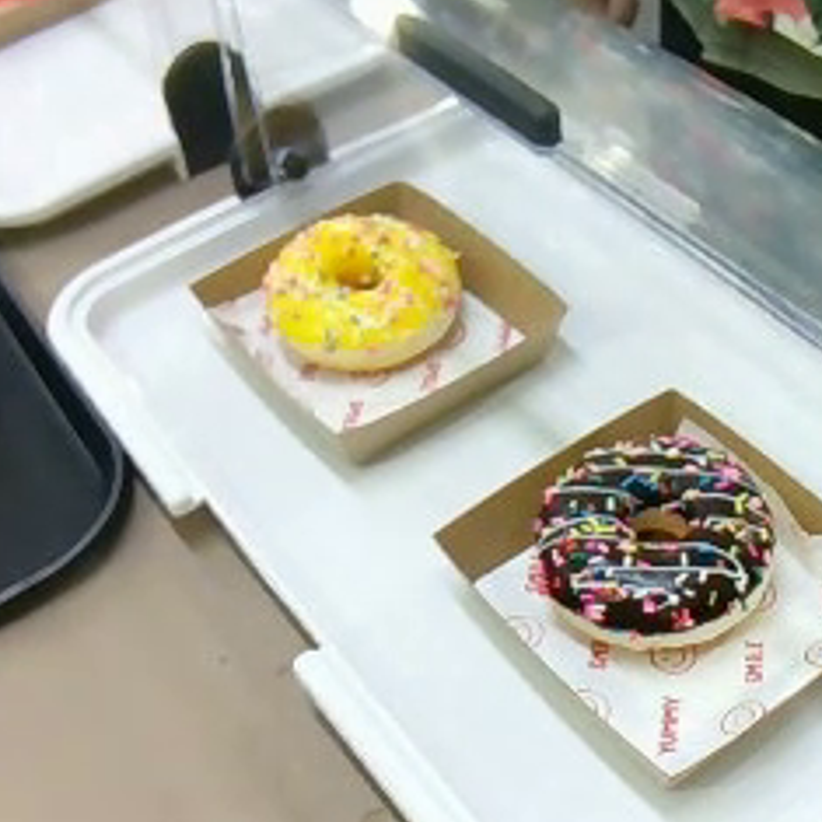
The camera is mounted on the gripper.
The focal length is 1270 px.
In this image, is the donut at (659, 540) narrower than 1.5 in? Answer yes or no.
No.

